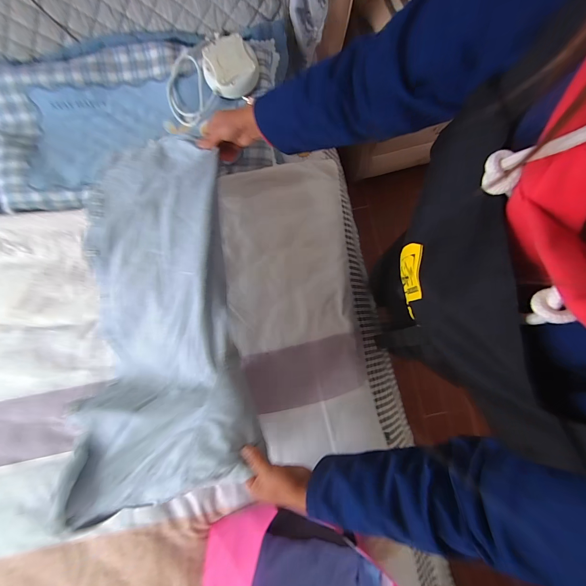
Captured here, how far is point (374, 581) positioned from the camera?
1.570ft

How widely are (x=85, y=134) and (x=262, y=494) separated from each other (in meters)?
0.812

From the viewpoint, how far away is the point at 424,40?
253 millimetres

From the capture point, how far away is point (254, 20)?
672 mm

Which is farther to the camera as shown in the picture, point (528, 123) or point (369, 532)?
point (369, 532)

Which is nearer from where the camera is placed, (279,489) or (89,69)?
(279,489)

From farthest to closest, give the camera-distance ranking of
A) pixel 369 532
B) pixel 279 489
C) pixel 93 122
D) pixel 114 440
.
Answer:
pixel 93 122 → pixel 114 440 → pixel 279 489 → pixel 369 532

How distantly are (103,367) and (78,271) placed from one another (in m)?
0.224

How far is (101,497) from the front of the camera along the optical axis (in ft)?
1.419

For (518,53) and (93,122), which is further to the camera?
(93,122)

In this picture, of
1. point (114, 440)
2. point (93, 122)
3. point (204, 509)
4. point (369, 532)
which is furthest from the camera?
point (93, 122)

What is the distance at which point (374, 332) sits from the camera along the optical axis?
756 mm

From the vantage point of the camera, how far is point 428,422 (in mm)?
1217

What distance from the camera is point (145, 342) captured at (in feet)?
1.607

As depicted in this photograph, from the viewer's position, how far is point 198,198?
499 millimetres

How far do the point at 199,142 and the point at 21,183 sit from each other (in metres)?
0.409

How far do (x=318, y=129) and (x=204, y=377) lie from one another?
1.350 ft

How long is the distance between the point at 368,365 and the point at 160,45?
0.896m

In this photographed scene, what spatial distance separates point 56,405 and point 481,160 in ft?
2.664

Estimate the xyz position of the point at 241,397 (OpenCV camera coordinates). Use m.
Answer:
(-0.082, 0.166, 0.459)

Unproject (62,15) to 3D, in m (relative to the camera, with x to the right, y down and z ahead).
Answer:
(-0.487, -0.586, 0.608)

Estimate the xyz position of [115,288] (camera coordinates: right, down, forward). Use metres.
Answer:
(-0.314, -0.008, 0.509)

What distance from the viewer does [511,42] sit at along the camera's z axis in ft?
0.557
